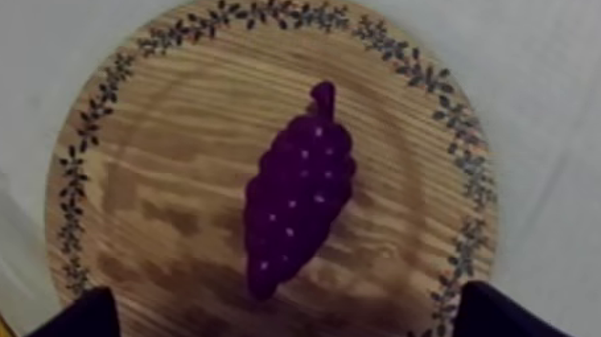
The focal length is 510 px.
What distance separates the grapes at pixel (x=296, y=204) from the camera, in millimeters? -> 313mm
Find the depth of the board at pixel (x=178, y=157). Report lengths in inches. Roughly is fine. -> 15in
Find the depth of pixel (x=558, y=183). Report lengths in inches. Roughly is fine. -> 13in
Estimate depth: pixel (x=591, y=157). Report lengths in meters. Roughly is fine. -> 0.33m
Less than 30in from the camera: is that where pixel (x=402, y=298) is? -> Yes
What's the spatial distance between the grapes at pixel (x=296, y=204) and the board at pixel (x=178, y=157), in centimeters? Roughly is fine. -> 11cm
